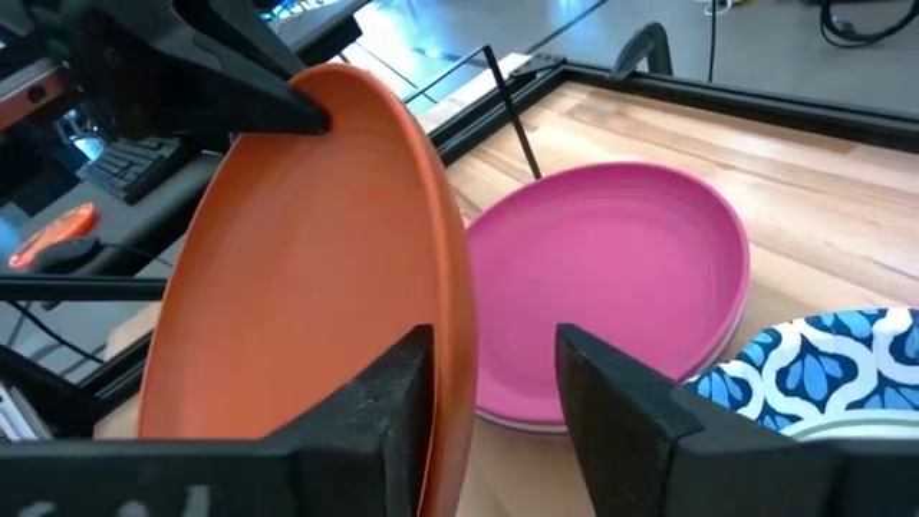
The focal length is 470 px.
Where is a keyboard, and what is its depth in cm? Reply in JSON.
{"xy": [135, 164], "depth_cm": 88.3}
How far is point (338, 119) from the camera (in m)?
0.176
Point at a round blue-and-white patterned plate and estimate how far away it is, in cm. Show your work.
Location: (827, 365)
Edges: (797, 319), (812, 417)
Apparent size = sqrt((812 - 797)**2 + (417 - 319)**2) = 99 px
Real size ~ 4.4 cm
Distance = focal length * real size / apparent size = 470 * 4.4 / 99 = 20.9 cm
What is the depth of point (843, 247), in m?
0.315
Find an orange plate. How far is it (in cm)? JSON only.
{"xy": [323, 264], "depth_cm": 18.1}
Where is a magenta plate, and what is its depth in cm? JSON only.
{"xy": [610, 252], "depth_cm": 30.3}
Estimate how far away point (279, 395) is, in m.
0.180
